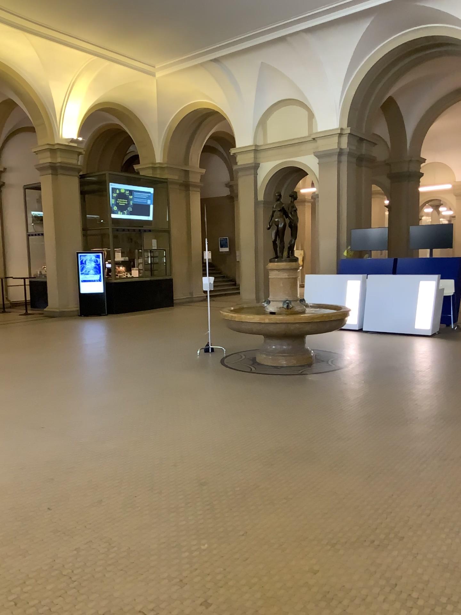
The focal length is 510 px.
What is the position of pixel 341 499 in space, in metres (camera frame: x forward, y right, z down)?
(3.29, 0.72, 1.28)

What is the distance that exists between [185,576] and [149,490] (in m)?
1.00

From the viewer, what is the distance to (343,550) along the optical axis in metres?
2.74

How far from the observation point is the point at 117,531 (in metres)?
2.98

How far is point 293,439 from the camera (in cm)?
437

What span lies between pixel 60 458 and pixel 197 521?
4.98ft

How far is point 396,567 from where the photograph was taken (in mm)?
2588

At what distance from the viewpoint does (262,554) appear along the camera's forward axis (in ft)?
8.91

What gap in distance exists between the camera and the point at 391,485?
3.47 metres

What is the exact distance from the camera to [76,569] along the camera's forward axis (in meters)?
2.63

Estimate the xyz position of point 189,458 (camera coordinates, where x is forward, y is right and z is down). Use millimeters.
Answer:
(4016, -313, 1243)

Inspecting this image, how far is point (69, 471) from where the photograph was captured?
12.6 feet

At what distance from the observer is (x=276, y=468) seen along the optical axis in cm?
381

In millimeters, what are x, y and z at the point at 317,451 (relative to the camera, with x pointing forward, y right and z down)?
(4098, 702, 1211)
